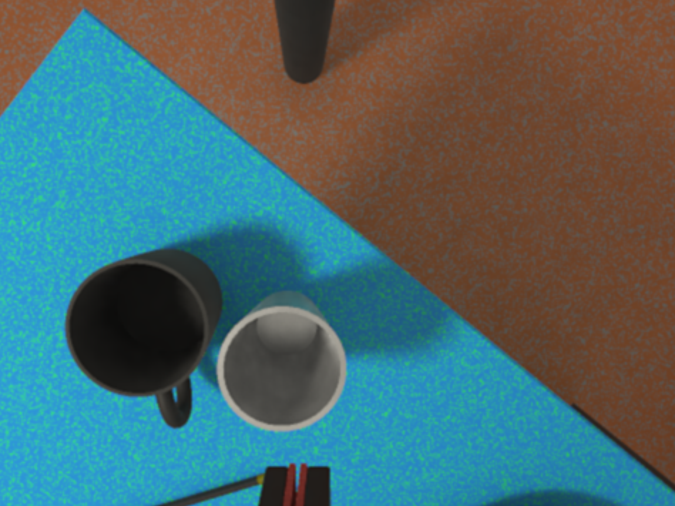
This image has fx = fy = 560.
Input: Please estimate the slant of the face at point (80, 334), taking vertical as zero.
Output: 1°
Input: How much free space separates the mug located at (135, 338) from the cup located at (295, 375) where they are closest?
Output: 1.1 centimetres
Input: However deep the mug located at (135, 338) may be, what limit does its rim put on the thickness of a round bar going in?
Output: 7.2 centimetres
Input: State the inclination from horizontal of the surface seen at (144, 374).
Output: 88°
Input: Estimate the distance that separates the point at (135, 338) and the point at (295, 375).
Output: 11.3 centimetres
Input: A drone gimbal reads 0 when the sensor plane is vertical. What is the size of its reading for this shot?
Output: 82°
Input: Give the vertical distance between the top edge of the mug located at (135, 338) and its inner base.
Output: 7.1 centimetres
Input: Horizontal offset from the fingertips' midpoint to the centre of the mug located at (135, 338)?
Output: 8.8 centimetres
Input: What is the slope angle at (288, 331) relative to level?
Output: 0°
